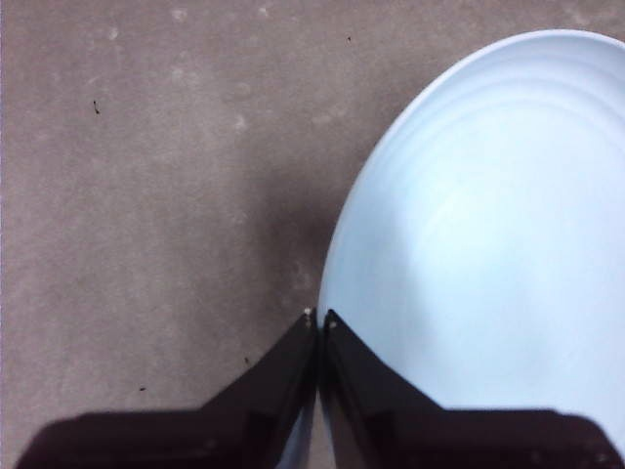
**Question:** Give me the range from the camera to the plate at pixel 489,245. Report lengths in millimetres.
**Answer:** Close to 172 mm.

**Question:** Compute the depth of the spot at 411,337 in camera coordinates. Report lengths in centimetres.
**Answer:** Depth: 16.5 cm.

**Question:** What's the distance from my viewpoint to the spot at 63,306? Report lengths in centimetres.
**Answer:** Depth: 33.7 cm.

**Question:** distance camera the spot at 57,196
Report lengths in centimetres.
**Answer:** It's roughly 37.3 cm from the lens.

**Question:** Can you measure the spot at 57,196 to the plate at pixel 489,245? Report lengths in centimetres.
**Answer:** Somewhere around 35.1 cm.

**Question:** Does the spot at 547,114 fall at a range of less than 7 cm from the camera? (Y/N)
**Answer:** N.

